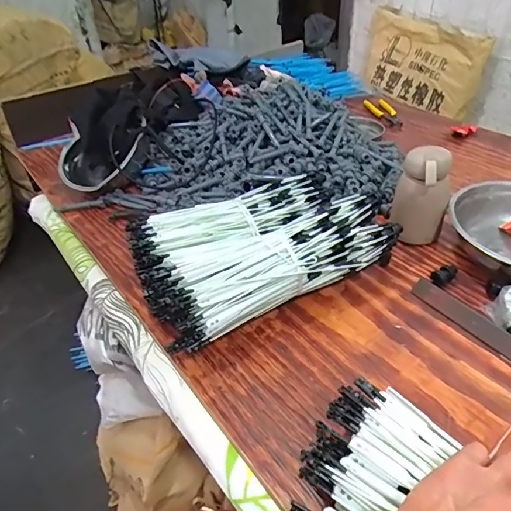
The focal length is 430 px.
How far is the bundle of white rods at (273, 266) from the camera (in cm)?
60.9
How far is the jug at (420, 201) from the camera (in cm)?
68.2
